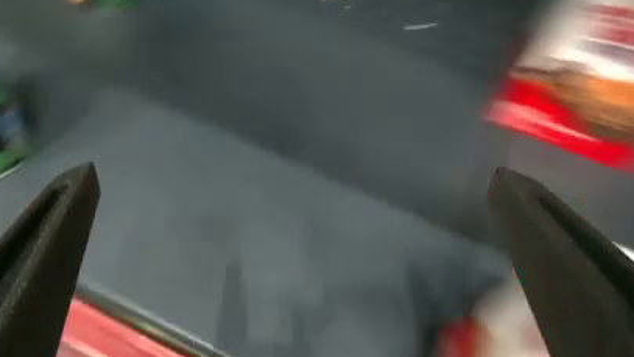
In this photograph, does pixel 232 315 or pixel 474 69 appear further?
pixel 474 69

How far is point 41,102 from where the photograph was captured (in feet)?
1.095

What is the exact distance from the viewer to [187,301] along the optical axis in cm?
28.5

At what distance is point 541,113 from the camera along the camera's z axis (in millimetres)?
376

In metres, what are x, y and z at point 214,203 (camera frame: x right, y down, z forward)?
(-0.066, 0.016, 0.319)

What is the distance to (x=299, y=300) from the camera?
297 millimetres

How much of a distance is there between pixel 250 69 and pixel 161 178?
11.0 centimetres

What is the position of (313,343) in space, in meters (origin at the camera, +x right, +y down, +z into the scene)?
(-0.002, 0.094, 0.286)

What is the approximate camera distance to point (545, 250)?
0.105 metres

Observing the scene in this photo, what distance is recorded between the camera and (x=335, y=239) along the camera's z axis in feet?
1.051

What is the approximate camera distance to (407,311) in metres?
0.305

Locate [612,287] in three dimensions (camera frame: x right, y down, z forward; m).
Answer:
(0.050, 0.019, 0.092)

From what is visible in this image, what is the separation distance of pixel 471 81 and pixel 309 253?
0.190 metres

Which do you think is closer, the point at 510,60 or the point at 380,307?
the point at 380,307

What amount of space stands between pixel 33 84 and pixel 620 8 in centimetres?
37.5

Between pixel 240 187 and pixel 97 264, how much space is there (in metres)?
0.100

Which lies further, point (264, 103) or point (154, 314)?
point (264, 103)

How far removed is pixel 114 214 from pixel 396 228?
0.178 meters

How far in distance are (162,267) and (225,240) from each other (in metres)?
0.041

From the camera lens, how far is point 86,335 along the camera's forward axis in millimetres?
266

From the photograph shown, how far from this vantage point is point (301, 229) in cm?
31.9
